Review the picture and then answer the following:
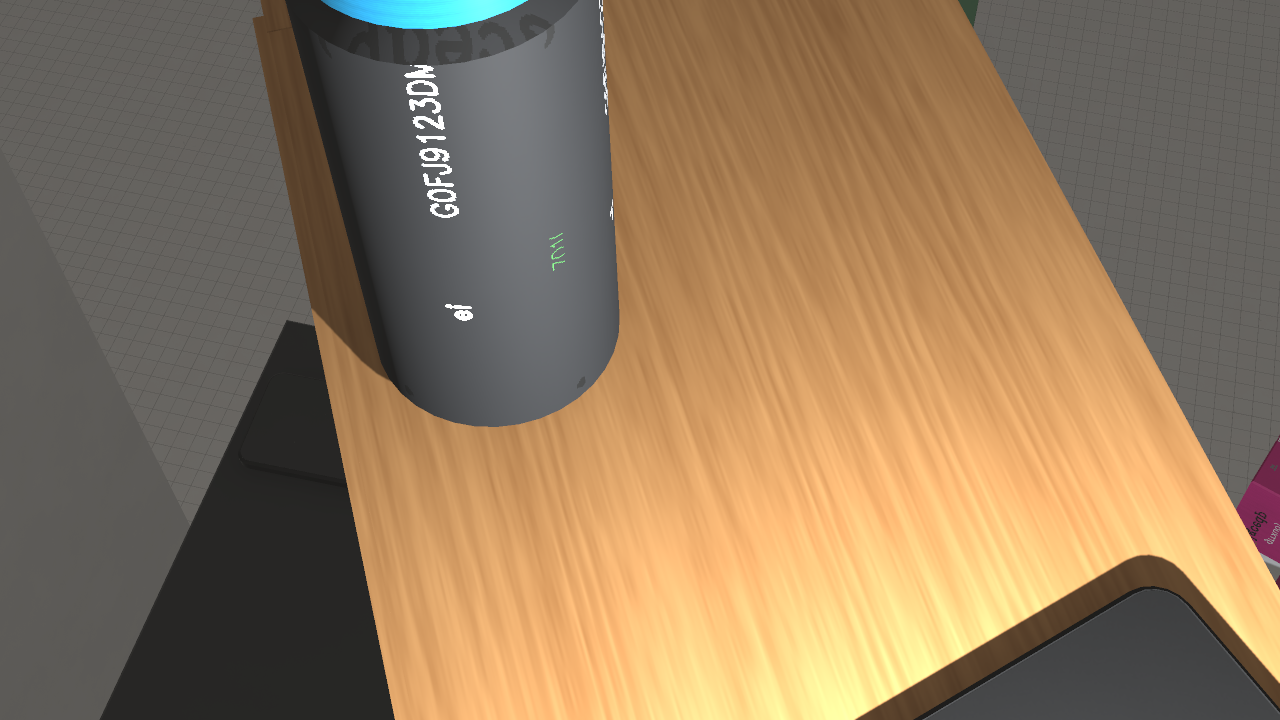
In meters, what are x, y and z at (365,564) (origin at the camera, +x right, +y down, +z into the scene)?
(-0.066, 0.049, 0.406)

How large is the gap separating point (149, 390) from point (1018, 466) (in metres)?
1.555

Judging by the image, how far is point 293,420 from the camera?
1.064 meters

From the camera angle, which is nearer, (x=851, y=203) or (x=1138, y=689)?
(x=1138, y=689)

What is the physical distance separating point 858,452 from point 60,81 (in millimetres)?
1892

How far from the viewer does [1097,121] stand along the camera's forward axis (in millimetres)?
2030

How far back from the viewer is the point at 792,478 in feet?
1.368

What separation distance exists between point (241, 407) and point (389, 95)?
5.093 feet

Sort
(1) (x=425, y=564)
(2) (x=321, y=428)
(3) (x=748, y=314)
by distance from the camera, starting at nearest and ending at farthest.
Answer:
(1) (x=425, y=564) → (3) (x=748, y=314) → (2) (x=321, y=428)

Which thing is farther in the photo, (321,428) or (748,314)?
(321,428)

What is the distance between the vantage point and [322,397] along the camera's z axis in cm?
107.4

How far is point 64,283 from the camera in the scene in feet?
3.846

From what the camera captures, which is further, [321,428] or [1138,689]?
[321,428]

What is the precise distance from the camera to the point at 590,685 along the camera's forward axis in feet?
1.270

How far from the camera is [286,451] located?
105.1 cm

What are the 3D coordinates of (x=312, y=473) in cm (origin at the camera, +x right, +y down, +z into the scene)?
(-20.2, 7.0, 104.2)

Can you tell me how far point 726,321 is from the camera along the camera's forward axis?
0.444 metres

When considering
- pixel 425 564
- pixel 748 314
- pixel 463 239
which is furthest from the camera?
pixel 748 314

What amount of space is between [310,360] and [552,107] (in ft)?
2.590

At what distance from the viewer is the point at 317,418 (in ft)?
3.493

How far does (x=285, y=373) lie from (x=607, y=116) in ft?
2.461

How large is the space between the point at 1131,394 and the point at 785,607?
108 mm

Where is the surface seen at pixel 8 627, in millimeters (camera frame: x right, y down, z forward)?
(-447, 189, 1192)
